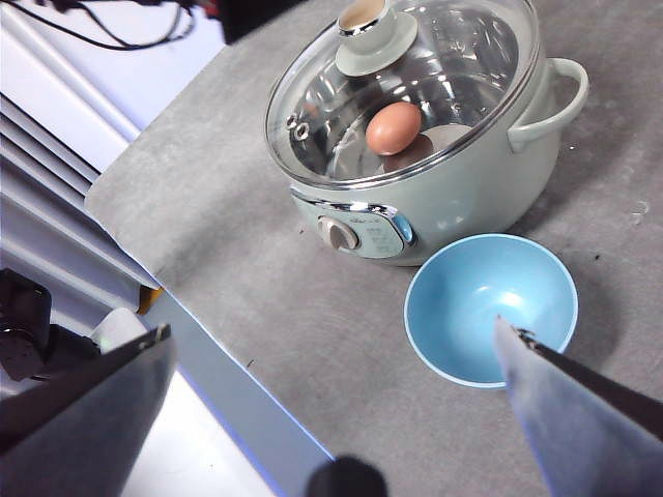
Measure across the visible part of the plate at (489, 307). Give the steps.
Actual size ≈ 12.1 cm
Edges: (415, 350), (563, 265)
Size in the image = √((563 − 415)² + (350 − 265)²) = 171 px
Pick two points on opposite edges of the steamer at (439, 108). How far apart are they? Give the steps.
Actual size ≈ 22.8 cm
Edges: (303, 213), (539, 31)
Size in the image = √((539 − 303)² + (213 − 31)²) = 298 px
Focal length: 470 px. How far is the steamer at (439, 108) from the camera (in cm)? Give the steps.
Depth = focal length × actual size / size in the image = 470 × 22.8 / 298 = 36.0 cm
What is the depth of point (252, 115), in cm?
71.7
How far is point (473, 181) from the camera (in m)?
0.341
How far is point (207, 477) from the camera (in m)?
0.429
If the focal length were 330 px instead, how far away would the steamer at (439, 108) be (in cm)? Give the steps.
Depth = focal length × actual size / size in the image = 330 × 22.8 / 298 = 25.2 cm
